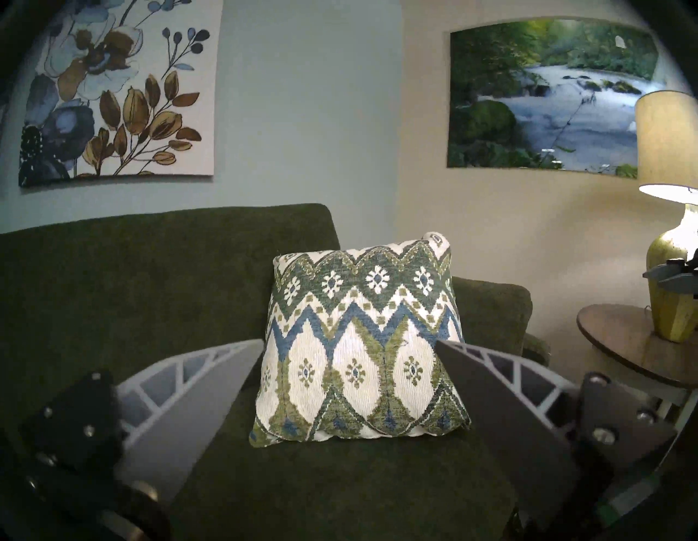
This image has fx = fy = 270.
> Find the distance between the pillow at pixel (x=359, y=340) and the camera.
41.2 cm.
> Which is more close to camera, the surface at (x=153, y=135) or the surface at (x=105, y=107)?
The surface at (x=105, y=107).
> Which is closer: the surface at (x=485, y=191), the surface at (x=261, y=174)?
The surface at (x=261, y=174).
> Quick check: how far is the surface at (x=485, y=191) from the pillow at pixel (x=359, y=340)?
134.3 cm.
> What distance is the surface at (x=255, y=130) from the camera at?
97.3 cm.
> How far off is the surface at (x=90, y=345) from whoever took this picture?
38.7 cm.
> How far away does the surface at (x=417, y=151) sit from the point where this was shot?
161.2 cm.
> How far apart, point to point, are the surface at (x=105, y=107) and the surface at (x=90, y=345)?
66.3 cm.
